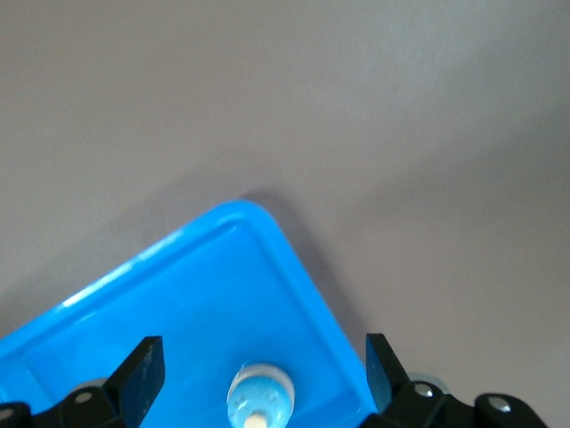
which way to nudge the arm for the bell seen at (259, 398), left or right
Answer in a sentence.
Measured against the claw, the bell seen at (259, 398) lies left.
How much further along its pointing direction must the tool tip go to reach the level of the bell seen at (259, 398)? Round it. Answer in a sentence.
In the gripper's forward direction, the gap from the tips to the bell seen at (259, 398) measures 13 centimetres.
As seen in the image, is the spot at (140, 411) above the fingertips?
No.
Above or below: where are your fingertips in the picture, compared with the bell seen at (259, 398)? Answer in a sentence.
In the picture, the fingertips are above the bell seen at (259, 398).
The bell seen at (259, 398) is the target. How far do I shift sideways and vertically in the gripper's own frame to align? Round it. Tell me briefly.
Shift 1 centimetre left and 12 centimetres down.
